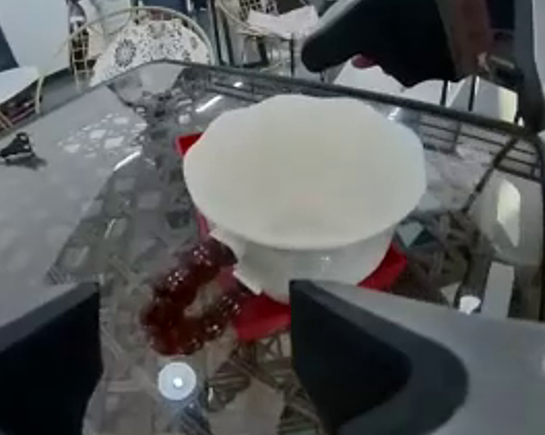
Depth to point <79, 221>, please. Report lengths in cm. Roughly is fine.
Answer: 24cm
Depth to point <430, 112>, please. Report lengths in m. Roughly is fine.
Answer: 0.33m
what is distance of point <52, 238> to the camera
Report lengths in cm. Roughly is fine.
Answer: 23cm
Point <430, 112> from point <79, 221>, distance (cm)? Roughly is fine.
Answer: 38cm
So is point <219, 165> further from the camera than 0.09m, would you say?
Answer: Yes
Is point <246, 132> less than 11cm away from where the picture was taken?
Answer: No
